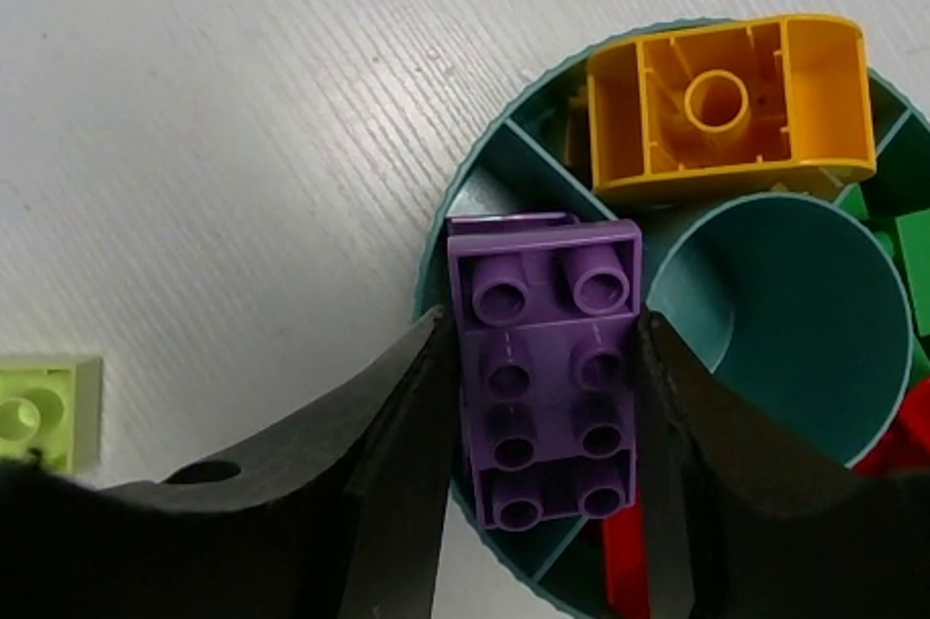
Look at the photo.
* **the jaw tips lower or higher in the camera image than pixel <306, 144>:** lower
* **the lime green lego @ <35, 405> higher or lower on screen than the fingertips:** lower
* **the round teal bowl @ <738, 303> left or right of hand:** right
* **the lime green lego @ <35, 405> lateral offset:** left: 6 inches
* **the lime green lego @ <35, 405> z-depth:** 9 inches
